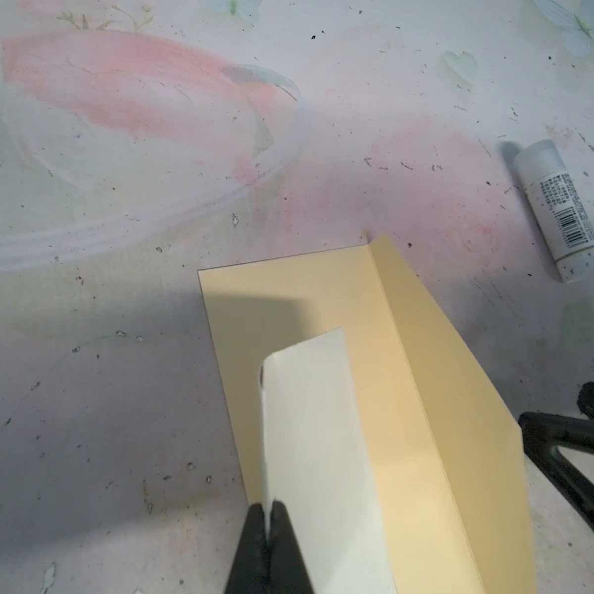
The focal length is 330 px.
the white glue stick z-depth ... 230 mm
approx. length of the white glue stick ... 97 mm
